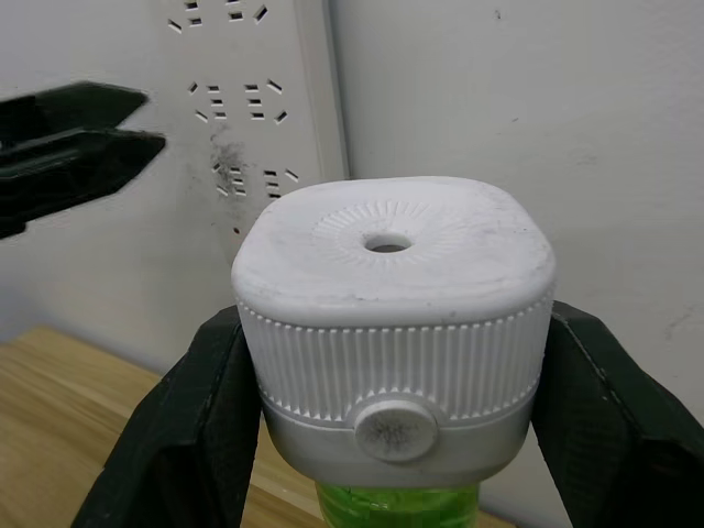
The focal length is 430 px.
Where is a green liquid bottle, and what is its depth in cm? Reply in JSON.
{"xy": [396, 508], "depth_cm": 8.0}
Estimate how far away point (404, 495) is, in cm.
7.8
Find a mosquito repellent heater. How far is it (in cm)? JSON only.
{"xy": [394, 319], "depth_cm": 6.1}
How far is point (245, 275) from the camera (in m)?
0.069
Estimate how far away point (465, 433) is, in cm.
6.9
